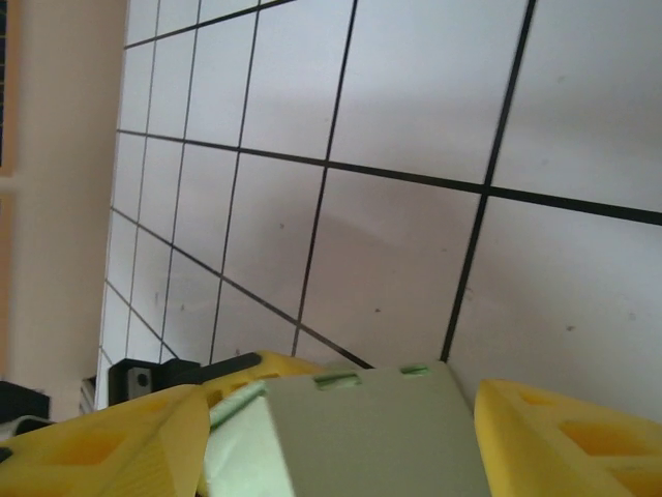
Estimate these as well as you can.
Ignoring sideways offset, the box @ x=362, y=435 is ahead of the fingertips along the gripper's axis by 1.6 centimeters.
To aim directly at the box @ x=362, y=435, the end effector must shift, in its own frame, down.
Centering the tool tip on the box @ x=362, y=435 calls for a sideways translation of 0.7 centimeters right.
